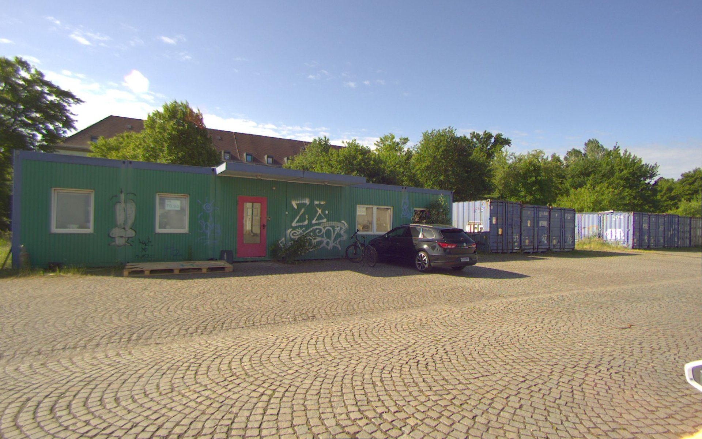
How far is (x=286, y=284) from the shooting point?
8.43 metres

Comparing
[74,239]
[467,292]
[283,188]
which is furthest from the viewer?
[283,188]

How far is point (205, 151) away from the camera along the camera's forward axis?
35729 mm

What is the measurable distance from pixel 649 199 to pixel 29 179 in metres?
83.8

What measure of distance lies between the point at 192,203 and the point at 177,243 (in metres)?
1.26

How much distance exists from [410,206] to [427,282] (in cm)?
731

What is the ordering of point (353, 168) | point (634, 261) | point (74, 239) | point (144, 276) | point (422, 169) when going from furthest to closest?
point (422, 169)
point (353, 168)
point (634, 261)
point (74, 239)
point (144, 276)

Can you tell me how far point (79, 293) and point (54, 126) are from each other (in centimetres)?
3243

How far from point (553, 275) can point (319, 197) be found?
27.4ft

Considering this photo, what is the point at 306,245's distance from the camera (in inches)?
516

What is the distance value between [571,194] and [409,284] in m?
36.2

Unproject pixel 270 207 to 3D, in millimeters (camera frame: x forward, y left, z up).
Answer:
(12736, 2932, 482)

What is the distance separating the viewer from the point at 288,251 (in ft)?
42.3

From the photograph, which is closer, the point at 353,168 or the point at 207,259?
the point at 207,259

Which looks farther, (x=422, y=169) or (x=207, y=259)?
(x=422, y=169)

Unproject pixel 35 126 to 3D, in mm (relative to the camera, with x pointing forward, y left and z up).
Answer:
(30534, 26969, 7776)

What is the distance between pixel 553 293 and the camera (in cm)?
836

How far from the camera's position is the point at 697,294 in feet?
27.1

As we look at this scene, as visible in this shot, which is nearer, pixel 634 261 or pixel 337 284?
pixel 337 284

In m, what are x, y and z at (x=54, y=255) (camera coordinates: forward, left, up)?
(9.64, 8.01, -0.86)

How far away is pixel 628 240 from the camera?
2558 cm

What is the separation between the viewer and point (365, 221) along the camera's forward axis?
1614cm

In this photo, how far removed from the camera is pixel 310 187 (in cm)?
1351
